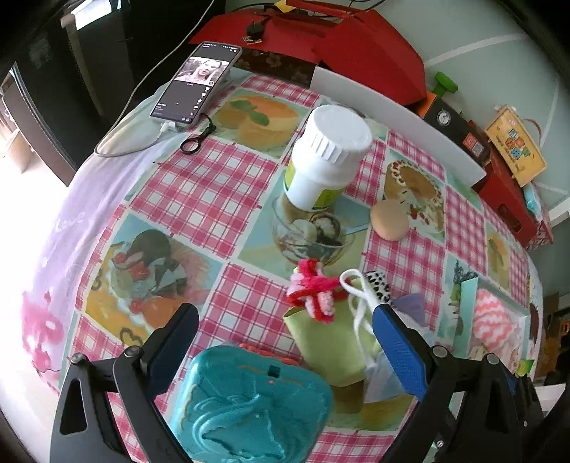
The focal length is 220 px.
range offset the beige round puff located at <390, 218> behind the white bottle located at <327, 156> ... 7.7 centimetres
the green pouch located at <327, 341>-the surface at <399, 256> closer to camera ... The green pouch located at <327, 341>
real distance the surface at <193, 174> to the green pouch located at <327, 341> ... 20.1 centimetres
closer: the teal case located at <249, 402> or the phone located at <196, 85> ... The teal case
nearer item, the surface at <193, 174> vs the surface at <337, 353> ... The surface at <337, 353>
